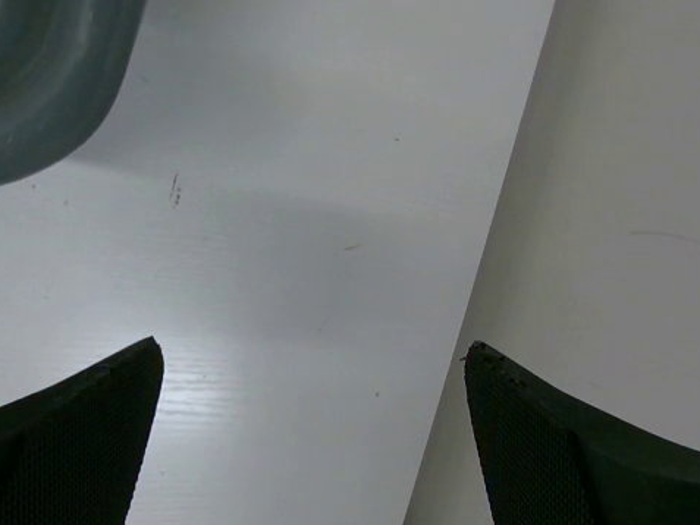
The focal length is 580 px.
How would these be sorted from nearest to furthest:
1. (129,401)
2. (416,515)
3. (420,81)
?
(129,401)
(420,81)
(416,515)

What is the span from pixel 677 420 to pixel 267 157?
0.905 ft

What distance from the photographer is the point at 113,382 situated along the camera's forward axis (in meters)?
0.116

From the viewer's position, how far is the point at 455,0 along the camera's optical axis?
0.373m

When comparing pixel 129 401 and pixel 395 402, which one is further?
pixel 395 402

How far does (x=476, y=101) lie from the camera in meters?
0.400

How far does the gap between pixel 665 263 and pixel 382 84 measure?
7.87 inches

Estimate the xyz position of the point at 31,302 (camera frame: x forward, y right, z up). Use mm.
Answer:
(300, -170, -21)

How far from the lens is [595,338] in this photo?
372 millimetres

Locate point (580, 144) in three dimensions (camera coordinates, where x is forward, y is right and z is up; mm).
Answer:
(403, 159, 82)

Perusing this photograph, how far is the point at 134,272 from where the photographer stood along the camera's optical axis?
321mm

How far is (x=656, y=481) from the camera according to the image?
64 mm

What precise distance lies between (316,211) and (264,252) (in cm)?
4.2

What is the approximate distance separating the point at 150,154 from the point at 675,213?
300 mm

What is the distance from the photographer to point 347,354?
40.5cm

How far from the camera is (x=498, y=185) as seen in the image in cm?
42.8

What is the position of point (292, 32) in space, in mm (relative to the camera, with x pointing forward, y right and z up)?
(329, -33, 131)

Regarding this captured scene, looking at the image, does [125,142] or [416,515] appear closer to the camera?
[125,142]

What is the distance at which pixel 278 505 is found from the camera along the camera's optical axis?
41.1 cm

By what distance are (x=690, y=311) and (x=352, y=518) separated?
0.285 metres

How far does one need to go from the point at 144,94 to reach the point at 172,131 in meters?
0.023

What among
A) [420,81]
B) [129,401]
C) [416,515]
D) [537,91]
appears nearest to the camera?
[129,401]

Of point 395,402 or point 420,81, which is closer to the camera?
point 420,81
